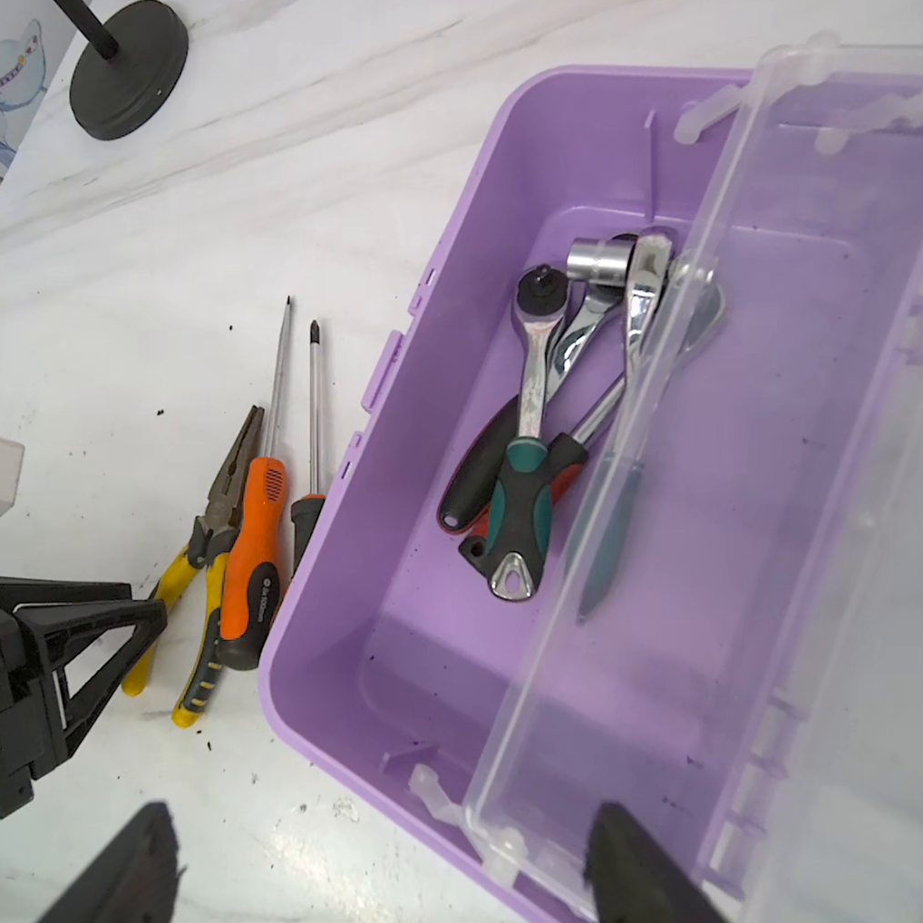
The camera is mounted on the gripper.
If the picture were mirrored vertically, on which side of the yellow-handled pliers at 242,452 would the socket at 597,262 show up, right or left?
right
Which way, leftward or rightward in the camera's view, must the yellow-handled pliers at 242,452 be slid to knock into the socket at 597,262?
rightward
